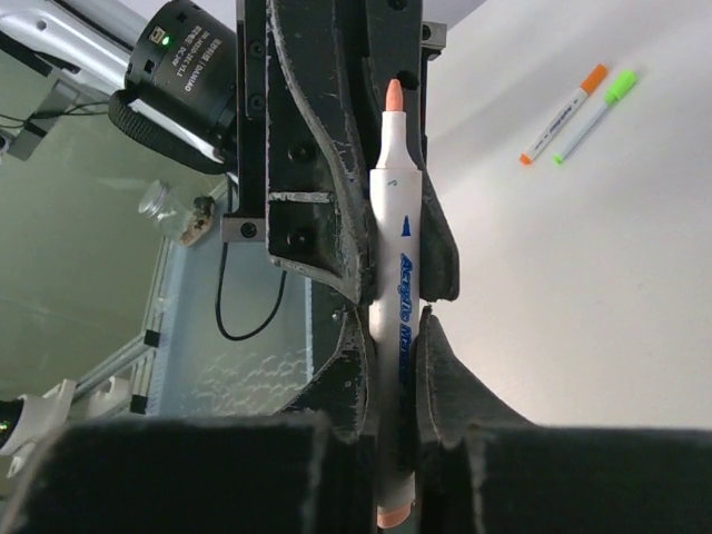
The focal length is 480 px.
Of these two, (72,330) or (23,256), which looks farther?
(72,330)

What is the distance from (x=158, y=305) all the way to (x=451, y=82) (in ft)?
2.231

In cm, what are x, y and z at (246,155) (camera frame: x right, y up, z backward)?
(-4.0, 4.2, -18.4)

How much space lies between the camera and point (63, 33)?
317 mm

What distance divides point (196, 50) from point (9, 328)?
1924mm

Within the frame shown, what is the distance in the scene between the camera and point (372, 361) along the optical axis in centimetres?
10.4

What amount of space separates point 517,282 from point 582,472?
0.417 m

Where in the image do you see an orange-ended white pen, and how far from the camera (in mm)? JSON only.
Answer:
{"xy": [562, 114], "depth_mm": 462}

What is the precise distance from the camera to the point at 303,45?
149 millimetres

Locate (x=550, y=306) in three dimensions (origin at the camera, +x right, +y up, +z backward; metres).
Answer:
(0.166, -0.034, -0.393)

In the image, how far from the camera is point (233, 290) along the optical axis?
30.67 inches

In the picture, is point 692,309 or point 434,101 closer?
point 692,309

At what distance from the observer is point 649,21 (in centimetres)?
44.1

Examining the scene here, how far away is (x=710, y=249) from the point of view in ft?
1.056

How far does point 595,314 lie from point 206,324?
0.607 metres

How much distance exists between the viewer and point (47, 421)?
94.8 cm

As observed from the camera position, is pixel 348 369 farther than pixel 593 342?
No

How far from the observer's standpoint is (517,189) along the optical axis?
0.470m

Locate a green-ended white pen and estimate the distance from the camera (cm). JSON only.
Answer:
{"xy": [594, 116], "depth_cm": 43.6}
